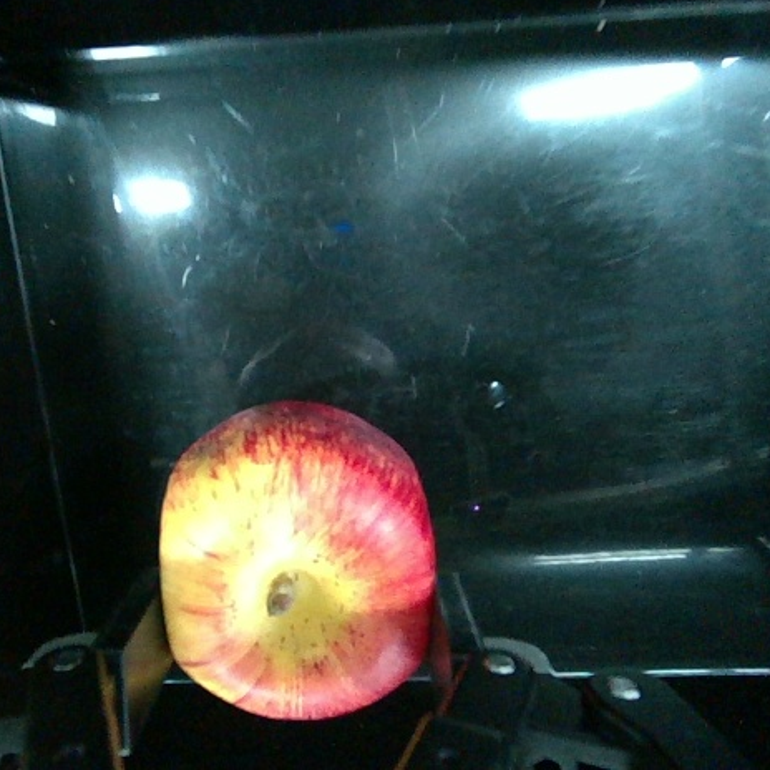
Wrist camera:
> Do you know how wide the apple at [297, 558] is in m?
Around 0.060 m
